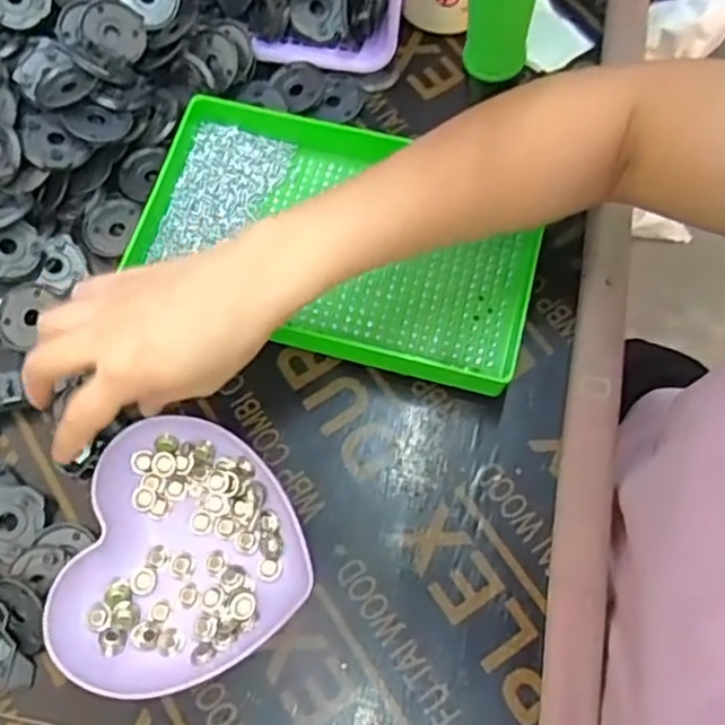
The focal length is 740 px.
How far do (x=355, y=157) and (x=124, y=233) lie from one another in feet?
0.534

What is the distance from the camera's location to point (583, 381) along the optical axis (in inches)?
17.49

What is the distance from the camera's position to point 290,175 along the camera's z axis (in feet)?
1.625

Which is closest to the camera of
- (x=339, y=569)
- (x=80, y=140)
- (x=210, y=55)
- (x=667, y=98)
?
(x=667, y=98)

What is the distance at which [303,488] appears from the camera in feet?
1.434

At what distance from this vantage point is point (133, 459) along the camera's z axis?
432mm

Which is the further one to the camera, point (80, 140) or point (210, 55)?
point (210, 55)

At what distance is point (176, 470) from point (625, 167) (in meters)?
0.302

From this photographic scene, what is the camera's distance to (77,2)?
488 millimetres

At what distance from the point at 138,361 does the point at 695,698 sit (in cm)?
28.4

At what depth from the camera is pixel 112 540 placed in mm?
422

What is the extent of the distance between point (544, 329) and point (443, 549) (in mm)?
152

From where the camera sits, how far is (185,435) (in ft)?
1.418

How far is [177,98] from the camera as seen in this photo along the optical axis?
1.703ft

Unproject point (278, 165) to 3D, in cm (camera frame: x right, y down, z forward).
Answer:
(-5.7, -13.3, 49.6)

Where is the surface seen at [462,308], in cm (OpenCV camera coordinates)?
(6.3, -3.4, 46.1)

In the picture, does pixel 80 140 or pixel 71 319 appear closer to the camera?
pixel 71 319

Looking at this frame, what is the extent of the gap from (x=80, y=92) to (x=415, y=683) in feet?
1.349

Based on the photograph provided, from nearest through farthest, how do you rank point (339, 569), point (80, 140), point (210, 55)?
point (339, 569) < point (80, 140) < point (210, 55)

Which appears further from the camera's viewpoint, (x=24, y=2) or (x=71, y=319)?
(x=24, y=2)

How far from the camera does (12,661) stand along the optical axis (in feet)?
1.303

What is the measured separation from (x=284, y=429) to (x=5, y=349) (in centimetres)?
17.9

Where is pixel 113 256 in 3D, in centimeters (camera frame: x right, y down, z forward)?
(-16.5, -7.0, 48.8)
